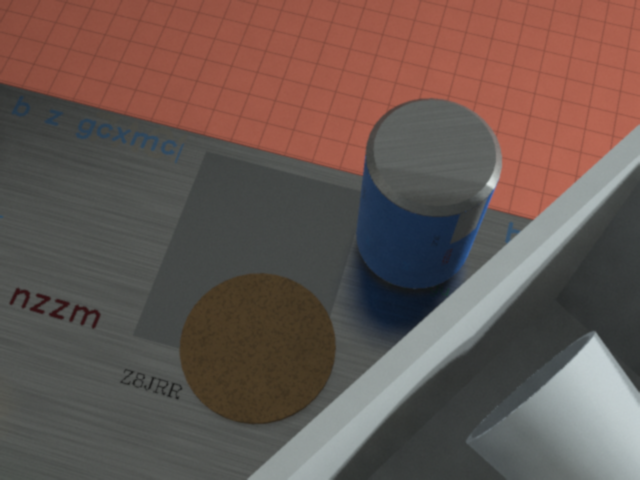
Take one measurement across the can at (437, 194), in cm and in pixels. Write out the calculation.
True size ~ 7.0 cm
Edge pixels: (362, 186), (489, 201)
Apparent size = sqrt((489 - 362)**2 + (201 - 186)**2) = 128 px
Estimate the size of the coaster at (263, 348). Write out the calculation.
True size ~ 9.4 cm
Edge pixels: (180, 348), (335, 348)
Apparent size = 335 - 180 = 155 px
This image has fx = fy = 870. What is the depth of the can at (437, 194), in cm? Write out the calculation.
Distance from the camera = focal length * true size / apparent size = 870 * 7.0 / 128 = 47.6 cm
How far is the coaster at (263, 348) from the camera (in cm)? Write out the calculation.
Distance from the camera = focal length * true size / apparent size = 870 * 9.4 / 155 = 52.8 cm
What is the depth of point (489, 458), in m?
0.359
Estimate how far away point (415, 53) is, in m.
1.763
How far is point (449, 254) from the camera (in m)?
0.509
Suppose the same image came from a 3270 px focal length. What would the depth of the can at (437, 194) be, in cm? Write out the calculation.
Distance from the camera = focal length * true size / apparent size = 3270 * 7.0 / 128 = 178.8 cm
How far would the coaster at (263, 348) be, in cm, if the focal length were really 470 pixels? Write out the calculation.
Distance from the camera = focal length * true size / apparent size = 470 * 9.4 / 155 = 28.5 cm
